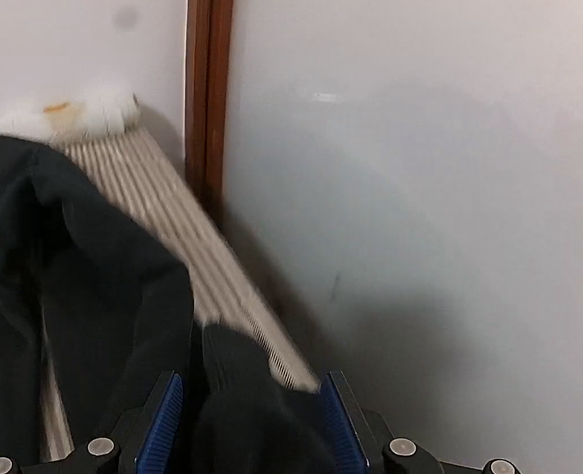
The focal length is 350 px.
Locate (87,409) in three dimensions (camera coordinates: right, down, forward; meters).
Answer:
(-0.099, 0.082, 0.136)

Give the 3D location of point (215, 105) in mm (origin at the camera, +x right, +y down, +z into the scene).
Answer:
(-107, -199, 492)

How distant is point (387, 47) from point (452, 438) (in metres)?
0.327

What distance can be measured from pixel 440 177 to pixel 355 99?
107 mm

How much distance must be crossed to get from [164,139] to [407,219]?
416mm

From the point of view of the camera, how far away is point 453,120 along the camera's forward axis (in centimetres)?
21.7

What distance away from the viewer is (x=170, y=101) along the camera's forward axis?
1.645ft

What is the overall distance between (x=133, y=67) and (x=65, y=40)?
112 millimetres

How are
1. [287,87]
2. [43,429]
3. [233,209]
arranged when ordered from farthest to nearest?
[233,209]
[287,87]
[43,429]

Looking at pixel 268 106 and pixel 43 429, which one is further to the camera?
pixel 268 106

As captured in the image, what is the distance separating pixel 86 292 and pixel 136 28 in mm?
410

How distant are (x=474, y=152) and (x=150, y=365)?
0.740 feet

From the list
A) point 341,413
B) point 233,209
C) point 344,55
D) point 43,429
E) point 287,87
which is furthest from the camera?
point 233,209

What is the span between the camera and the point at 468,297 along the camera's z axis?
23.1cm

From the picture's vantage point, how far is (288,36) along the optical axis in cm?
34.6

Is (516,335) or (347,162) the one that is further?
(347,162)

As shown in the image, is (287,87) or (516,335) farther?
(287,87)

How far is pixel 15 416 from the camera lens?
0.402 ft

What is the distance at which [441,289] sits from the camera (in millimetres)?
252

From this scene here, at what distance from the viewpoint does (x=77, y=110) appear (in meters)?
0.381

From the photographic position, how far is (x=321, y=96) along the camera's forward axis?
1.079ft

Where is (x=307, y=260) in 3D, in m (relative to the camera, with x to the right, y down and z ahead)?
(0.019, 0.027, 0.400)

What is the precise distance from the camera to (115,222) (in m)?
0.173
